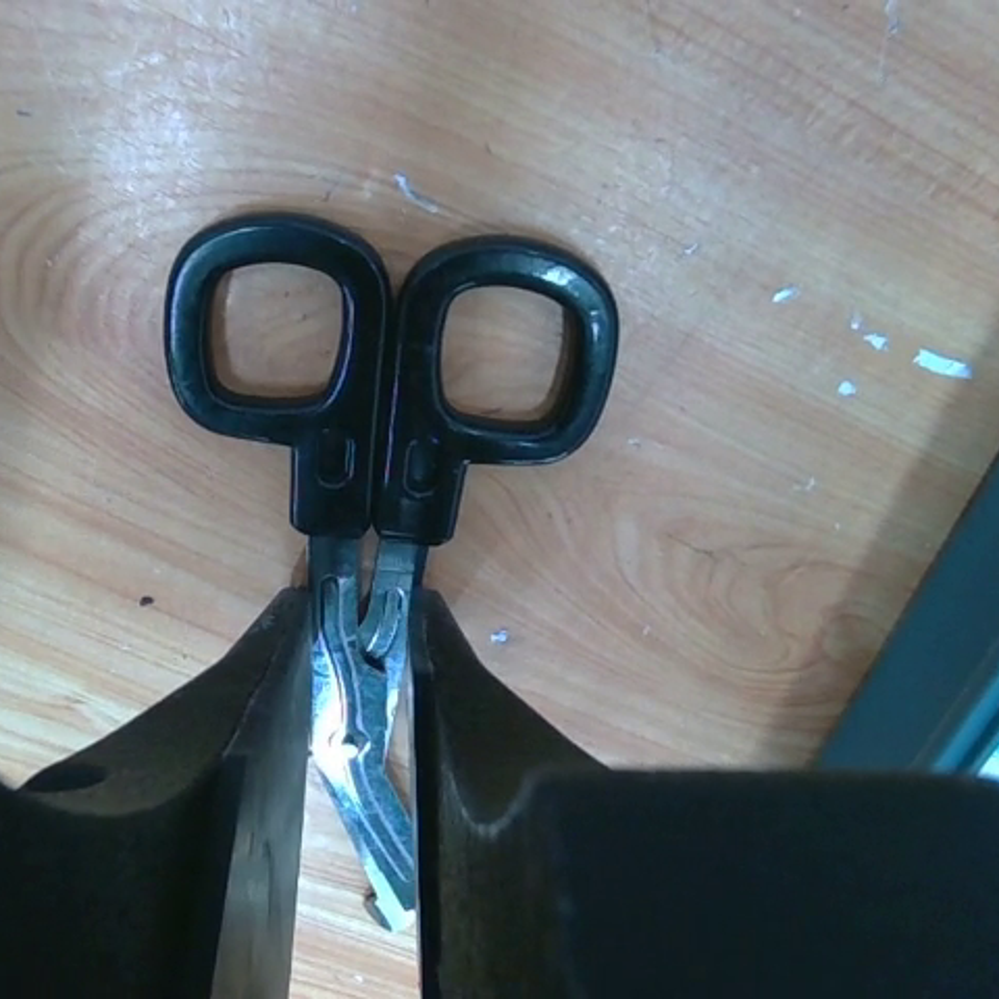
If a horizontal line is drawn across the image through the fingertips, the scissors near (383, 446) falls above it.
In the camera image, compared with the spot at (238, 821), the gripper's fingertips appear higher.
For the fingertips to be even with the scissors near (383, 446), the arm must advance 10 mm.
